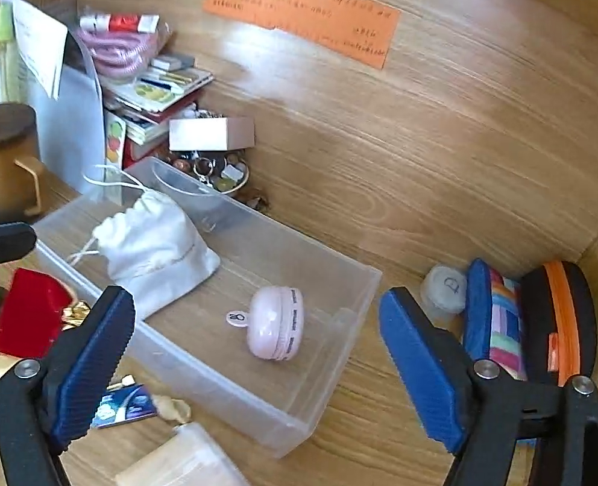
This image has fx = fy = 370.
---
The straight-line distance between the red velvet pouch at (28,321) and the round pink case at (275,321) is 19 centimeters.
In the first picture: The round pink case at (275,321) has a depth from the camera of 27 centimeters.
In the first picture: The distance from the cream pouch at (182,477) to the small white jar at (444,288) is 33 centimeters.
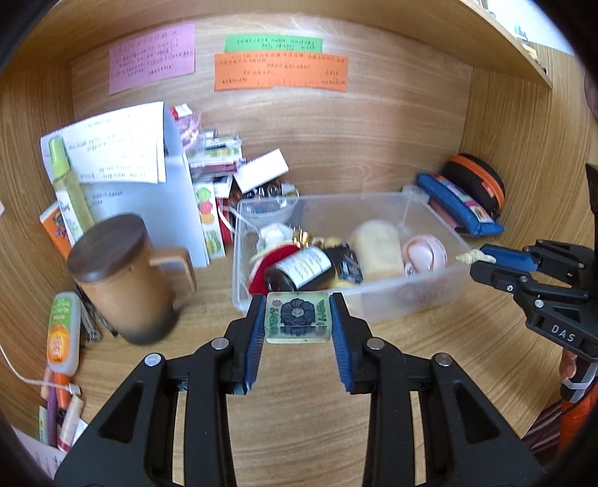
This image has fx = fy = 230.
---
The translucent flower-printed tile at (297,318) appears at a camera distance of 11 centimeters.
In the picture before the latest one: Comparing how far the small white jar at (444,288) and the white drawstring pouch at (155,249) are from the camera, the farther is the small white jar.
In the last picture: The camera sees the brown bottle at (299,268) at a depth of 18 centimeters.
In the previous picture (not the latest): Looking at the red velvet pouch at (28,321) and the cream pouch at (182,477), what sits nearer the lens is the cream pouch.
